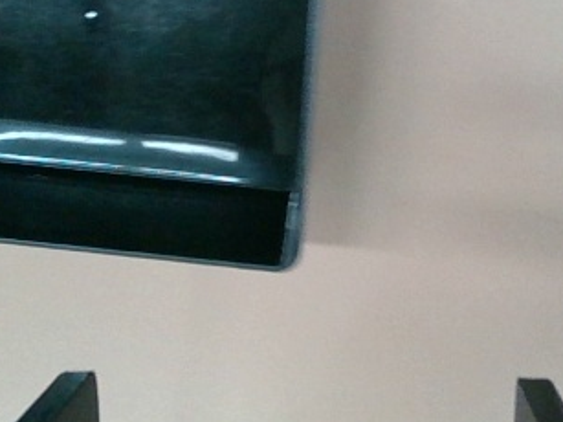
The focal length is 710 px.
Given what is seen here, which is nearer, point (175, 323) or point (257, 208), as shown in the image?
point (257, 208)

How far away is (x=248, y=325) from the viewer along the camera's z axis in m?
0.578

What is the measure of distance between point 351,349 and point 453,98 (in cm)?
21.8

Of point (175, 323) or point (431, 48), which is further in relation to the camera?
point (175, 323)

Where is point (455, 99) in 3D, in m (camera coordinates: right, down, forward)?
(0.122, -0.077, 0.482)

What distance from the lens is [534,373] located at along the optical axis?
56.1cm

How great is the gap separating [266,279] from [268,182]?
3.18 inches

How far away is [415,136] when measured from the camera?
496 mm

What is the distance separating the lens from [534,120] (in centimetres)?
48.0

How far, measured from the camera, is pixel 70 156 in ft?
1.775

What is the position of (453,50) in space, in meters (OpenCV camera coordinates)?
(0.118, -0.109, 0.468)

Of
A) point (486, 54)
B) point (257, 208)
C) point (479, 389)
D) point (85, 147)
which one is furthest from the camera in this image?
point (479, 389)

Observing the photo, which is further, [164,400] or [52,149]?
[164,400]

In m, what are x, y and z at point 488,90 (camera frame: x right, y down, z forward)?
(0.144, -0.083, 0.476)

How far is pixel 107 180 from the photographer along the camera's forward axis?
533 mm

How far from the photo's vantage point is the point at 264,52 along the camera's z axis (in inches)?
19.16

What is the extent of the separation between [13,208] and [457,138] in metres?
0.302

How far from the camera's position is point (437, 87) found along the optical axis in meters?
0.480

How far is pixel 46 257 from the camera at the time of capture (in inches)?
22.81

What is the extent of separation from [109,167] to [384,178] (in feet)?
0.667

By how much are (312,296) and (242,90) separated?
169 millimetres

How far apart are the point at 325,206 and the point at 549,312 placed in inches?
7.57

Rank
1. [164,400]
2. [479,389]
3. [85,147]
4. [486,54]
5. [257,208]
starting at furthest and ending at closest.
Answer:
1. [164,400]
2. [479,389]
3. [85,147]
4. [257,208]
5. [486,54]
